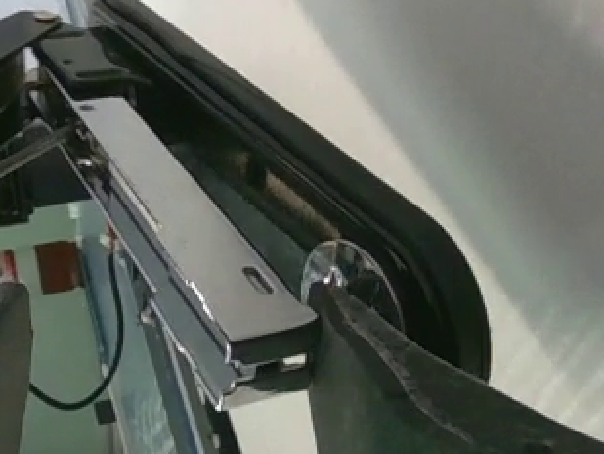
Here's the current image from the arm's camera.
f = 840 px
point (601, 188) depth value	136 millimetres
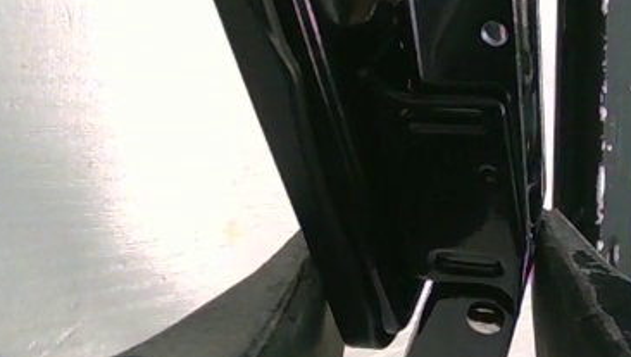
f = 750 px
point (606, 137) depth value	334 millimetres
